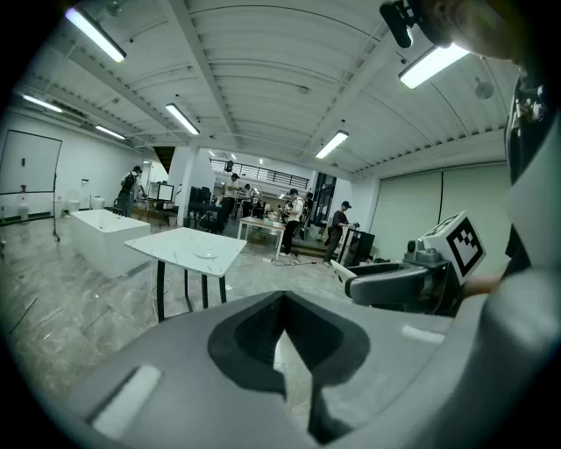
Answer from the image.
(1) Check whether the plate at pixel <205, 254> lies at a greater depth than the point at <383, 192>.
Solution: No.
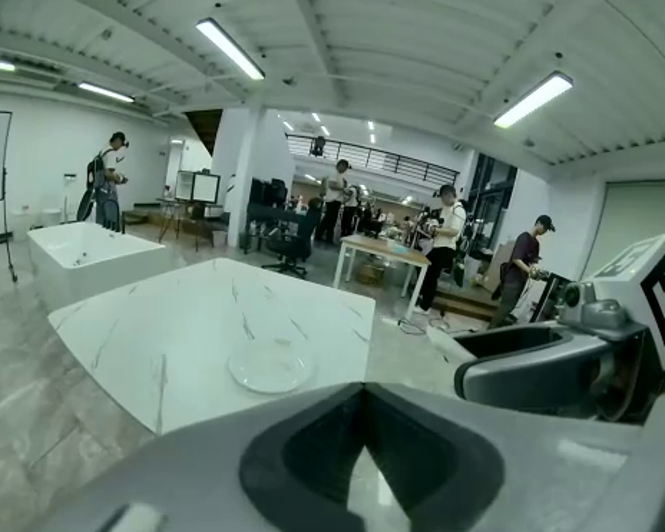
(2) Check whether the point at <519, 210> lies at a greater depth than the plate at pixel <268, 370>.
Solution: Yes.
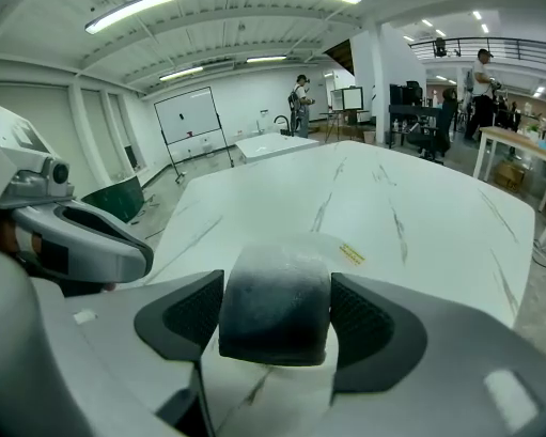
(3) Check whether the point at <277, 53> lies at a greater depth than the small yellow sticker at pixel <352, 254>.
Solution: Yes.
